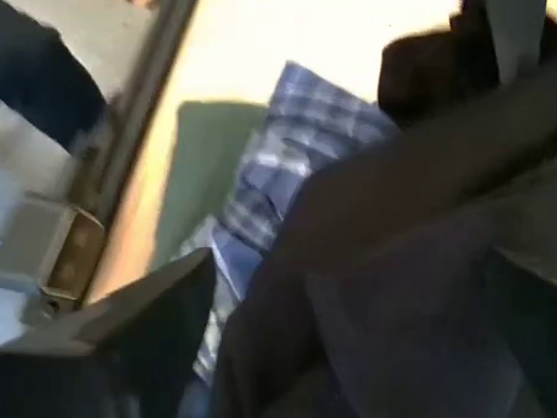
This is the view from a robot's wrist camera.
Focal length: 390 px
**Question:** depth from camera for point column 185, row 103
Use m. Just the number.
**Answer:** 0.299

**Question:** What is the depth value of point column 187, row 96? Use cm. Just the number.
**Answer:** 30.0

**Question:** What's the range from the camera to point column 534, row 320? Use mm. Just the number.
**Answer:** 81

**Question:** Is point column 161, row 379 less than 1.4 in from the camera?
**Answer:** no

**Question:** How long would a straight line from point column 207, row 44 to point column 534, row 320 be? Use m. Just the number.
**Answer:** 0.303

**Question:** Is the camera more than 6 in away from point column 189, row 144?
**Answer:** yes

